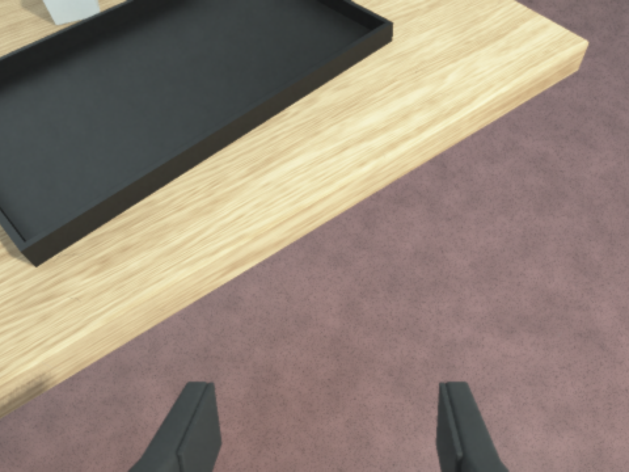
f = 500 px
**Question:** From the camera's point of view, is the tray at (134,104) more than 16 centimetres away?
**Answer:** Yes

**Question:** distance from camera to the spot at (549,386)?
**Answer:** ~82.3 centimetres

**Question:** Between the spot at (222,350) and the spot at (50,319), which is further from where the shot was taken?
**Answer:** The spot at (222,350)

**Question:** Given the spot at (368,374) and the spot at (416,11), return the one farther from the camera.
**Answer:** The spot at (368,374)

